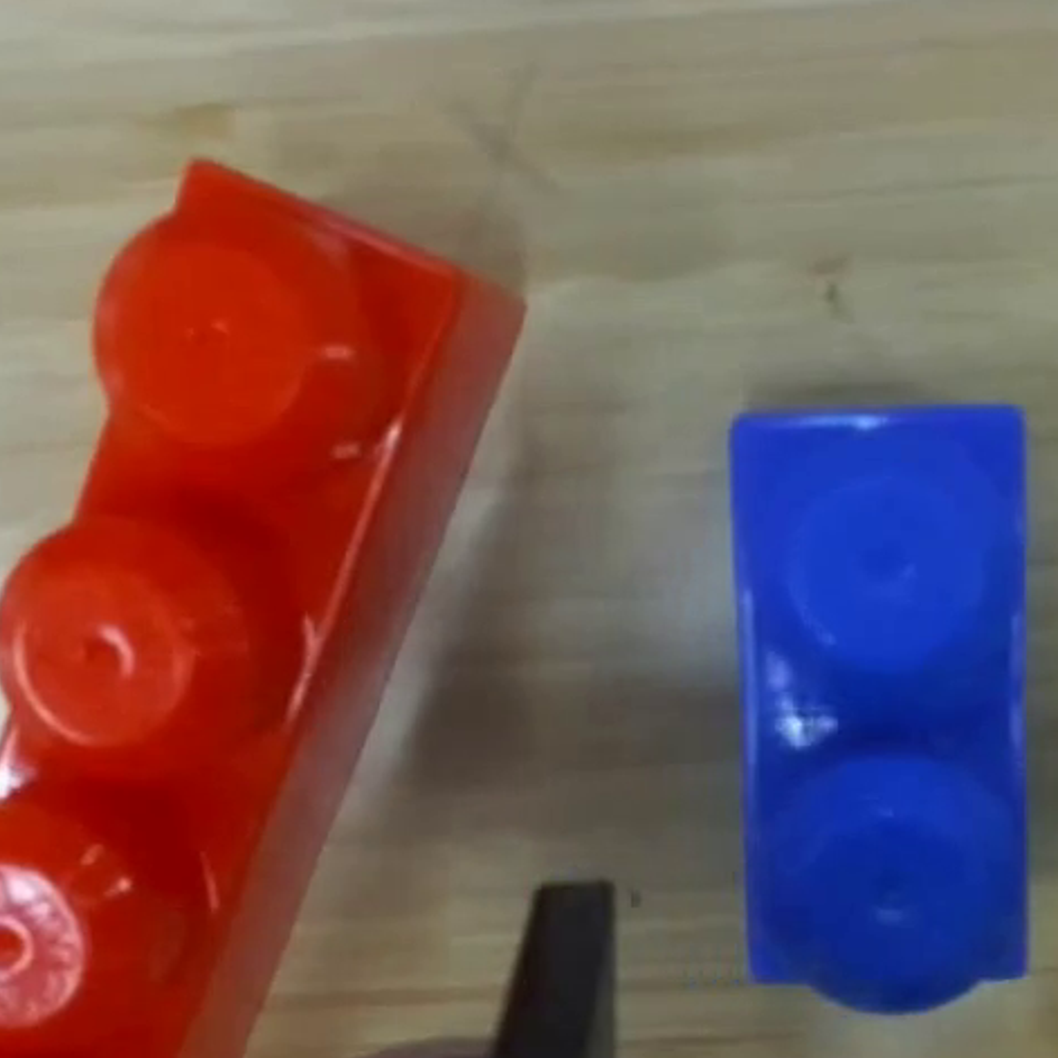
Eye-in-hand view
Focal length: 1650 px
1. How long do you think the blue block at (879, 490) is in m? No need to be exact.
0.06 meters
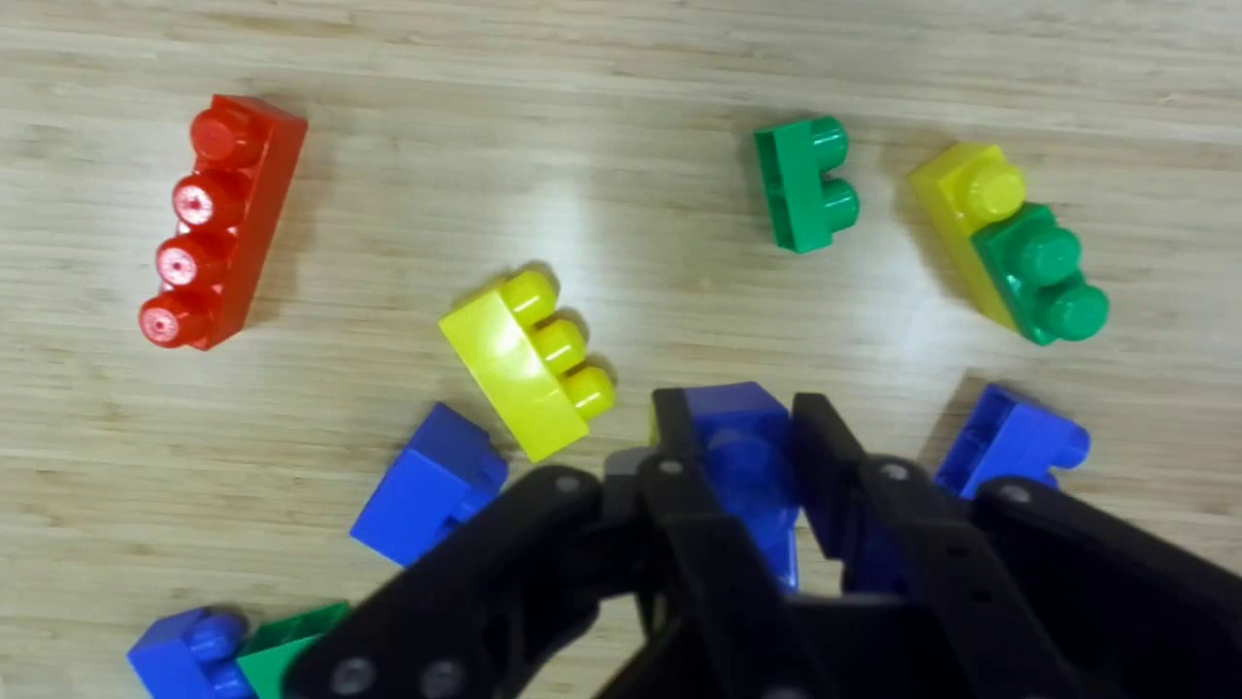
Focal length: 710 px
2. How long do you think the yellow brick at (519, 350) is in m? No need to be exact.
0.10 meters
